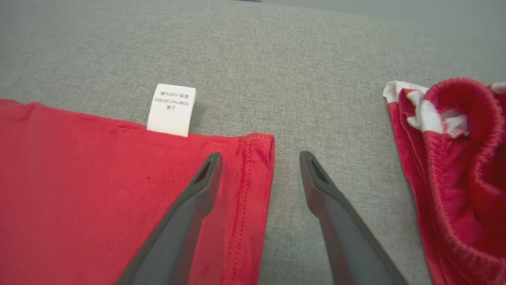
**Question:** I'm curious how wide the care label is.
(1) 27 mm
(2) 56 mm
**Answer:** (1) 27 mm

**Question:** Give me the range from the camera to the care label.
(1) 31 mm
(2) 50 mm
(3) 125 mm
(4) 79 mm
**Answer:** (3) 125 mm

